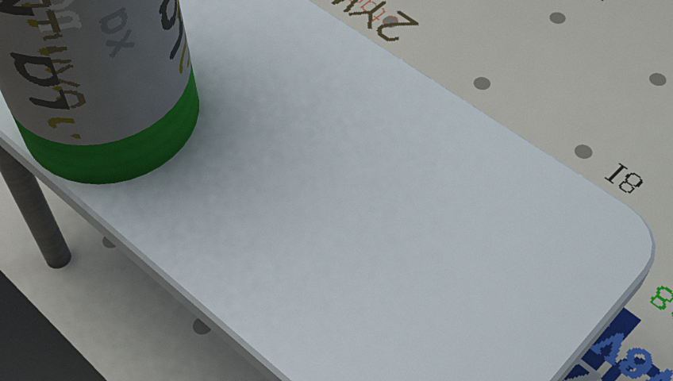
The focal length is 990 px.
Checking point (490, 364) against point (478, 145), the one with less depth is point (490, 364).
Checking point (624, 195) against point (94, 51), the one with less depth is point (94, 51).
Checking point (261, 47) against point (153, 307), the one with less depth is point (261, 47).
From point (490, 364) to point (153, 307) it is 0.150 metres.
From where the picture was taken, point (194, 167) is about 0.231 metres away.
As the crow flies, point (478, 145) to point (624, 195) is 0.128 metres.
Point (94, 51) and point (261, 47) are 0.065 metres apart.
